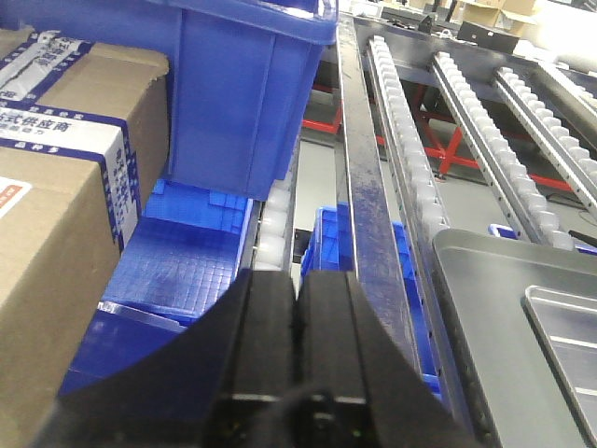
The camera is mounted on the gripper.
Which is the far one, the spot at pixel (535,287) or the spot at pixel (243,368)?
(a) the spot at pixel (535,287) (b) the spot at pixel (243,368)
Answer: a
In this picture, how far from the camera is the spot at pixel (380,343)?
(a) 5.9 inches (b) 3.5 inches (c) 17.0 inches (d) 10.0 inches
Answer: b
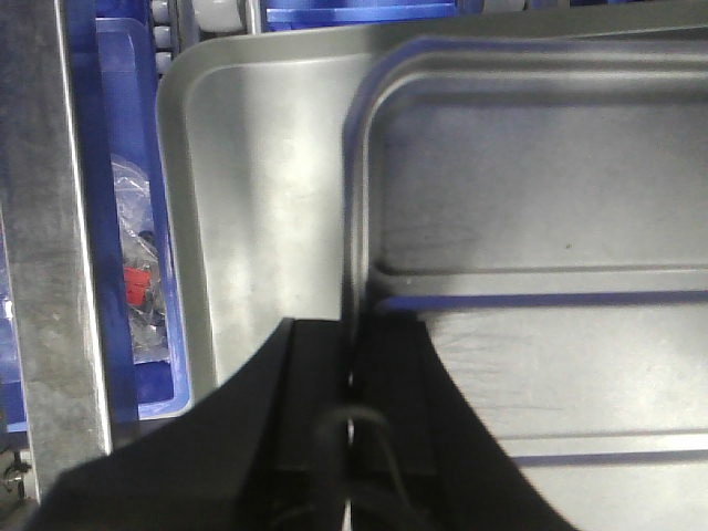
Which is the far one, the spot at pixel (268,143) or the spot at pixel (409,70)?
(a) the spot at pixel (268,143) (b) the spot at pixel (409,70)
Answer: a
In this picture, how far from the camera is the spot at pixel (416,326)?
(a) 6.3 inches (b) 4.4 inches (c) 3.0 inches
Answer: b
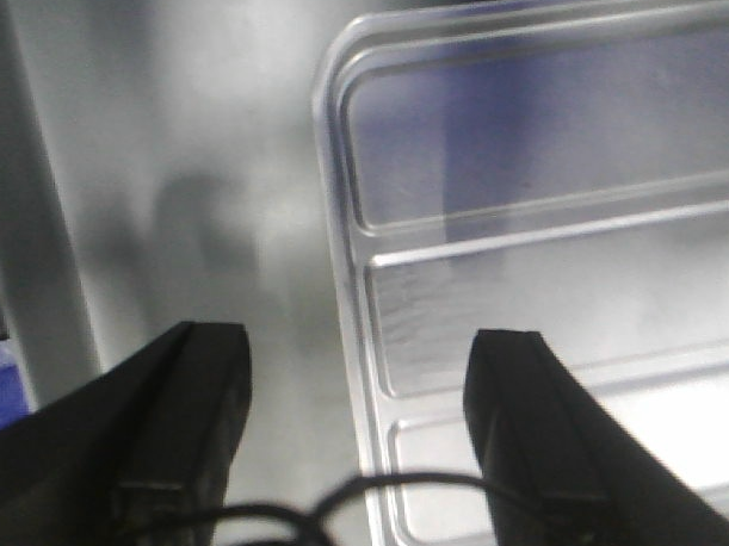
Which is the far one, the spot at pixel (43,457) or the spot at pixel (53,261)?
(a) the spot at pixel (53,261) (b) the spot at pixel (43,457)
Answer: a
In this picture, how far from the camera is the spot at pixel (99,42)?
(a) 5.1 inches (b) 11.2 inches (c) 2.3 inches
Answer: a
